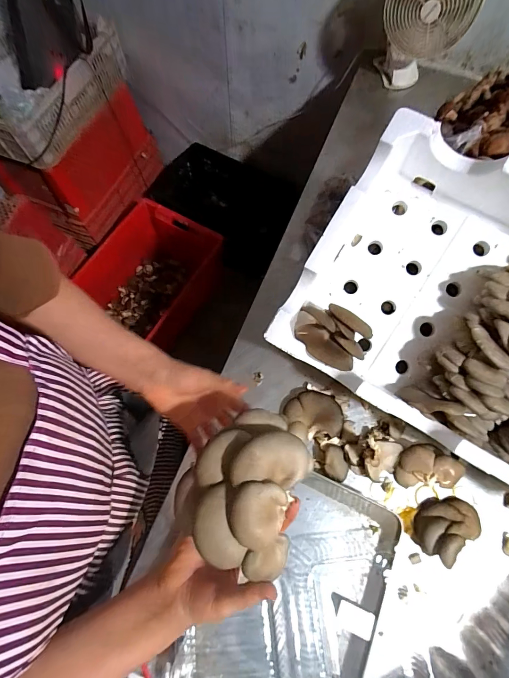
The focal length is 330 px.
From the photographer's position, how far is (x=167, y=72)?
1.294m

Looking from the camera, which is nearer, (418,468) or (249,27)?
(418,468)

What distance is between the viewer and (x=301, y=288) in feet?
1.945

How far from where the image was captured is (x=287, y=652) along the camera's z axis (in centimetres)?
45.9

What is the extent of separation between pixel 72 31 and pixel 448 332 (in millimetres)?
1368

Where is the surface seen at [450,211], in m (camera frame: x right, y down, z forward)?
(0.367, -0.240, 0.625)

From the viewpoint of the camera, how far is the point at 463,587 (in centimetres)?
55.8

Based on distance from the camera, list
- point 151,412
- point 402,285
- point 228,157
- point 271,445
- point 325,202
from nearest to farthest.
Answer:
point 271,445, point 151,412, point 402,285, point 325,202, point 228,157

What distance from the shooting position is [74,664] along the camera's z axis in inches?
12.38

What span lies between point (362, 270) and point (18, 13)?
1318 millimetres

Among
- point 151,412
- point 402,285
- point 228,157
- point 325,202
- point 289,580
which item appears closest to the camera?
point 289,580

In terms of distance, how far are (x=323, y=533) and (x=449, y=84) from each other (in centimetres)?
124.8

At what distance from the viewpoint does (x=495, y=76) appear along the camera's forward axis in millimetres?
934

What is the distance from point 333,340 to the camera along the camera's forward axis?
61.4cm

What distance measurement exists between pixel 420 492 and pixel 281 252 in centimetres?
57.1

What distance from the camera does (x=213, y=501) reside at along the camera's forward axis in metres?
0.316

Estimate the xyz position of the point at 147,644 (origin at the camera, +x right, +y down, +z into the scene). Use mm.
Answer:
(-108, 308, 336)

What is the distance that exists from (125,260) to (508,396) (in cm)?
142.6

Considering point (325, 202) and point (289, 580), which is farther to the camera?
point (325, 202)

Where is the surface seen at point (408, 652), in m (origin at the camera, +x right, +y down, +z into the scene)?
(0.260, 0.528, 0.562)

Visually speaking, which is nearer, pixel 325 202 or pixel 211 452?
pixel 211 452

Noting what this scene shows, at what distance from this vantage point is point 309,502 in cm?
52.2

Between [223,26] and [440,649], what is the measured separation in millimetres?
1685
